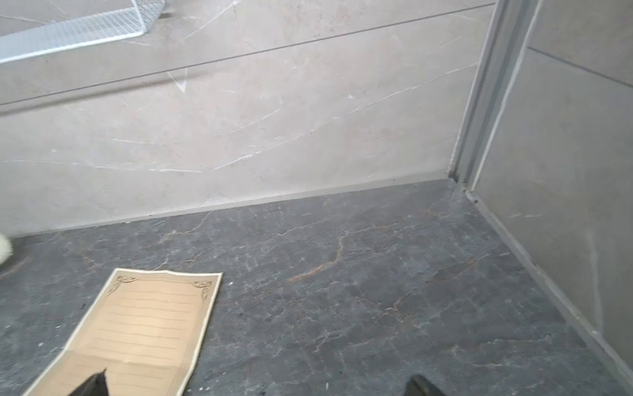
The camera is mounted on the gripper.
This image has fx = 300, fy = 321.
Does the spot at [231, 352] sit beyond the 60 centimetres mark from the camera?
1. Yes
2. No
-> 2
